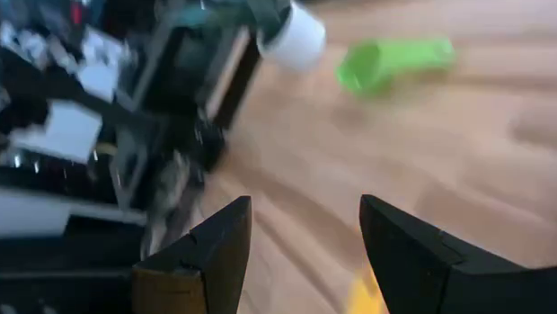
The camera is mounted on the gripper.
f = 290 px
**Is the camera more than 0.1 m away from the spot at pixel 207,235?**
No

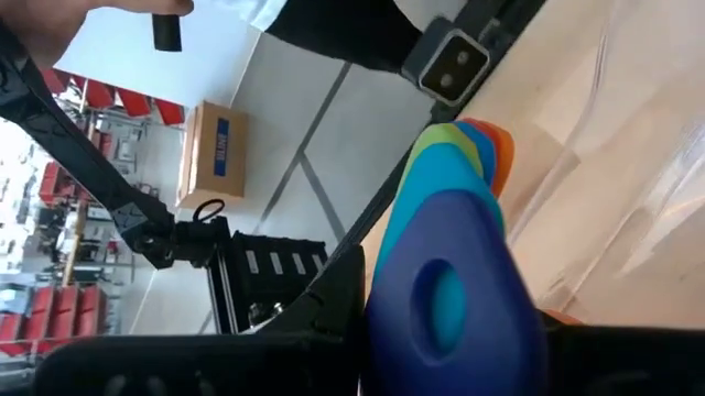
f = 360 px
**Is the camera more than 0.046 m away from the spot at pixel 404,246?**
Yes

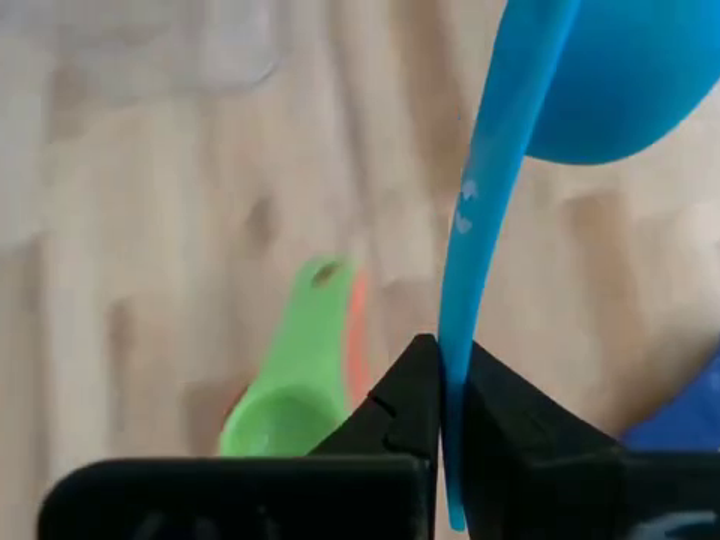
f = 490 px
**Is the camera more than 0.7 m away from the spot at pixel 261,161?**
No

